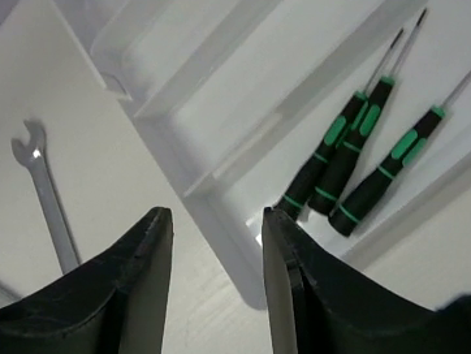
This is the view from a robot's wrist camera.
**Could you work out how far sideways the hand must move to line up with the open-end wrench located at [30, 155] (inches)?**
Estimate: 7.4 inches to the left.

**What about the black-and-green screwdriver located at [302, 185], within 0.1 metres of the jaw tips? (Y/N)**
N

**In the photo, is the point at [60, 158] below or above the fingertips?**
The point at [60, 158] appears above the fingertips in the photo.

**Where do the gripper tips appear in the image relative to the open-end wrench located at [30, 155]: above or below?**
The gripper tips appear below the open-end wrench located at [30, 155] in the image.

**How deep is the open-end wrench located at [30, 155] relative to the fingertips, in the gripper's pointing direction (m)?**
Still 0.249 metres.

